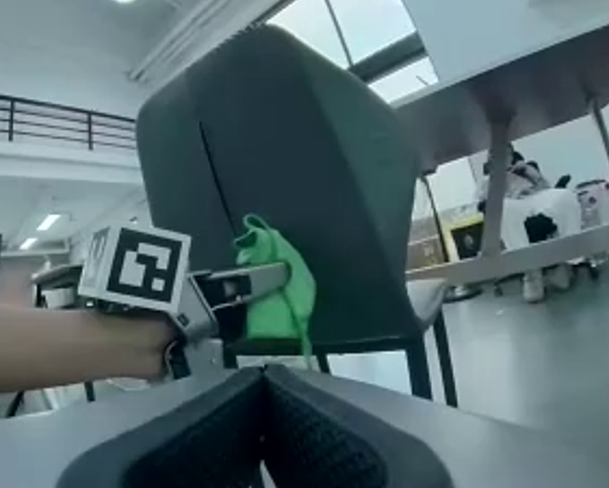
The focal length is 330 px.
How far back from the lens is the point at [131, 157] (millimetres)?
4755 mm
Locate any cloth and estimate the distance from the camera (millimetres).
[291, 306], 350 mm
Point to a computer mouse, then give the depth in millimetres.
I can't find the computer mouse in this picture.
